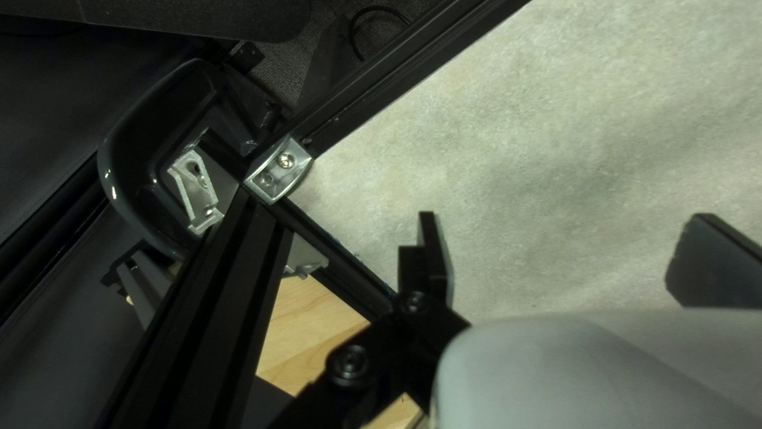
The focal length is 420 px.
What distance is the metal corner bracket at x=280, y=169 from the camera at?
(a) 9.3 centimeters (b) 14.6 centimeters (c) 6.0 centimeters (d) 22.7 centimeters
d
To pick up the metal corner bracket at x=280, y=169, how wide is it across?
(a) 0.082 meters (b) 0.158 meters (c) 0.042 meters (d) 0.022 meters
d
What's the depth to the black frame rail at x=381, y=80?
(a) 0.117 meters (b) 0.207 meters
b
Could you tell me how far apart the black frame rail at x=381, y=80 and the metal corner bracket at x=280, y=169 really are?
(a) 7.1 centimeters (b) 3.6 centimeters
a
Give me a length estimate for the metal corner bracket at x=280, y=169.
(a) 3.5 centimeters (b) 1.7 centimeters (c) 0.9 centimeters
a
